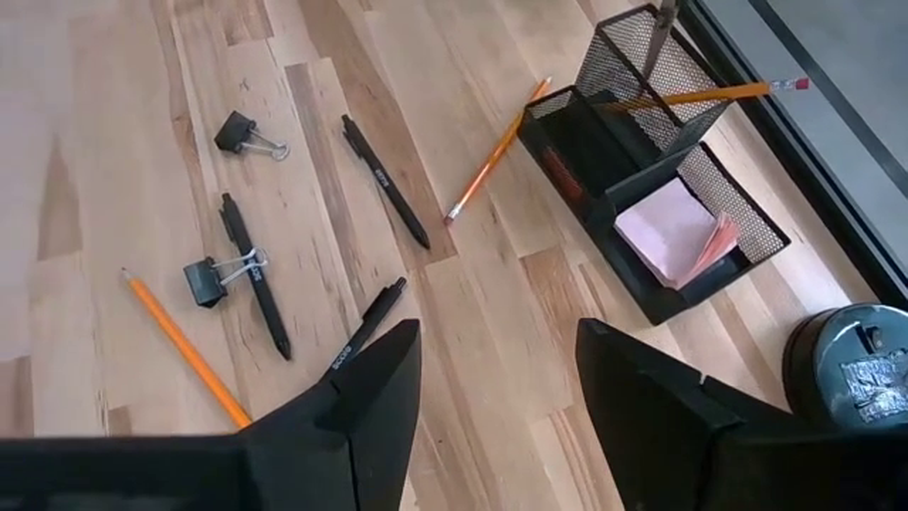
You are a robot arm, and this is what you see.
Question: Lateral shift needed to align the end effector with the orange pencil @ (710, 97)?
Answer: Taken left-right from the claw, the orange pencil @ (710, 97) is located 0.156 m to the right.

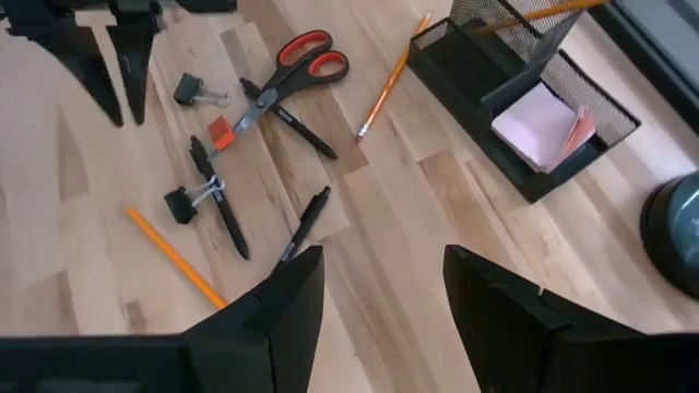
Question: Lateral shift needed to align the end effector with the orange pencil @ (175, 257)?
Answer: Taken left-right from the claw, the orange pencil @ (175, 257) is located 0.180 m to the left.

